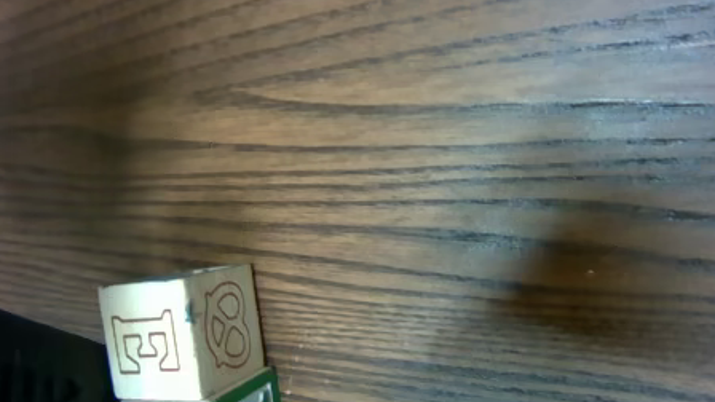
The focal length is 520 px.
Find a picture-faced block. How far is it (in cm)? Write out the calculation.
Location: (182, 331)
Opposite edges: (108, 348), (259, 325)
Apparent span = √((259 - 108)² + (348 - 325)²) = 153 px
Physical span ≈ 3.9 cm
Distance = focal length × physical span / apparent span = 520 × 3.9 / 153 = 13.3 cm
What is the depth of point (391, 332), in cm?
13.7
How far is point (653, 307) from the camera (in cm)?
11.3
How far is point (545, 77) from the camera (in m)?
0.117
